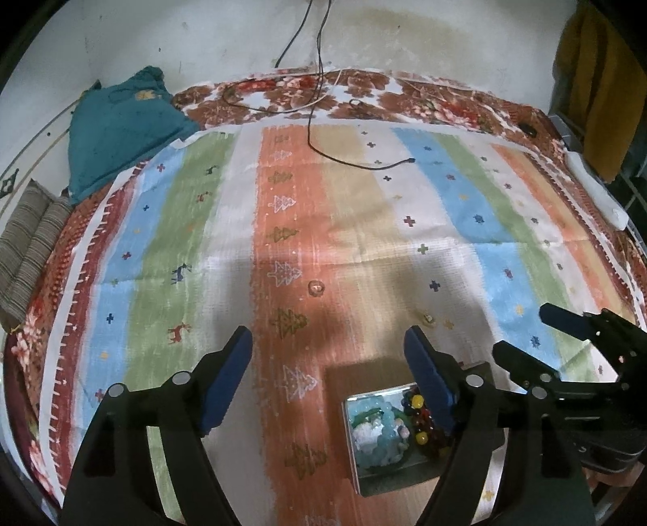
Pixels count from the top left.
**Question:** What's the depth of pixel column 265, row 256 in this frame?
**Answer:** 0.314 meters.

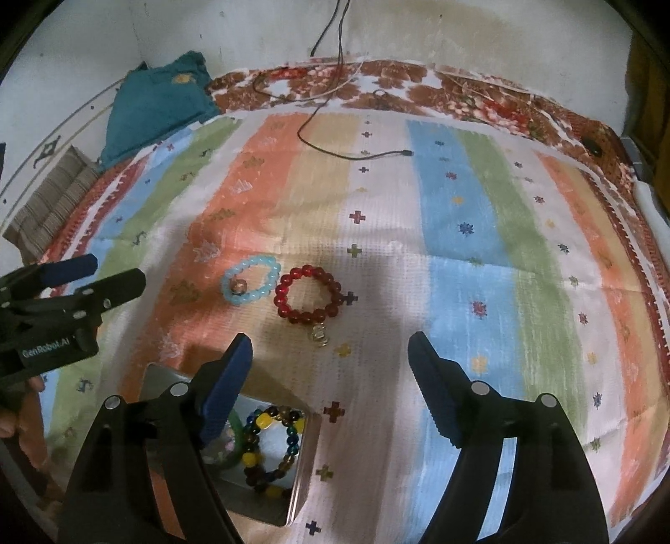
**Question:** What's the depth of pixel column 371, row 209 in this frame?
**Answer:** 0.324 meters.

